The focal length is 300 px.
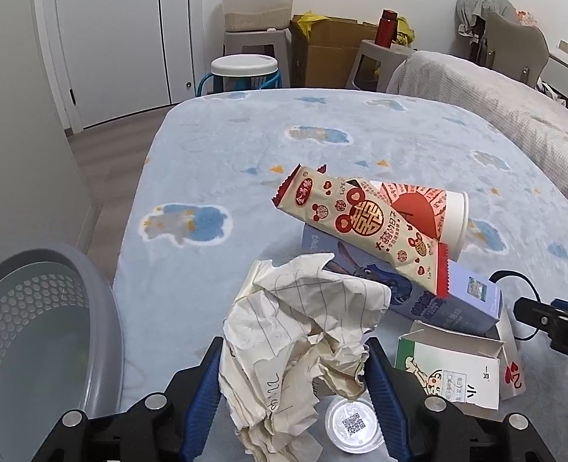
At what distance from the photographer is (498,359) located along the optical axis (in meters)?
0.144

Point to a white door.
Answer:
[111,31]

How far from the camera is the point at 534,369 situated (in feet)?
0.523

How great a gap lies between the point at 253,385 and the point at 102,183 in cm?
129.7

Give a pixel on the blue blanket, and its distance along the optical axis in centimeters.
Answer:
(217, 152), 35.2 centimeters

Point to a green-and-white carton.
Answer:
[448,373]

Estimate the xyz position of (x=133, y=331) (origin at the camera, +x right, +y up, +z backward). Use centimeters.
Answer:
(-10.9, -6.8, -18.4)

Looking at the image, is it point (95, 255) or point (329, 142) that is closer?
point (329, 142)

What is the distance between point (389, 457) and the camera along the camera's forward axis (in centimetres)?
12.8

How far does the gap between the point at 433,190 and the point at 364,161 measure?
0.150m

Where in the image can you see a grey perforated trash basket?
(25, 363)

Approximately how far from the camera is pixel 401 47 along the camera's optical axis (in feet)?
3.663

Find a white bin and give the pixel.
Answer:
[258,3]

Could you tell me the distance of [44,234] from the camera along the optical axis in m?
0.599

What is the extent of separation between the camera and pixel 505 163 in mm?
408

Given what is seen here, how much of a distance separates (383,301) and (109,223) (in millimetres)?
1047

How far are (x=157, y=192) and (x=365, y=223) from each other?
22.6 centimetres

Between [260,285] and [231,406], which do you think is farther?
[260,285]

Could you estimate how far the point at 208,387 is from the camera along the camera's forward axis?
0.083 m

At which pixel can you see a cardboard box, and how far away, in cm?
(332, 51), 125.6 cm

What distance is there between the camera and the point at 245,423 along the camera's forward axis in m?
0.080

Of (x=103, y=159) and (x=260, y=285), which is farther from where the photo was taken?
(x=103, y=159)

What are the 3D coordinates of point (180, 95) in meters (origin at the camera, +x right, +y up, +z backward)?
(-0.625, 0.846, -1.597)
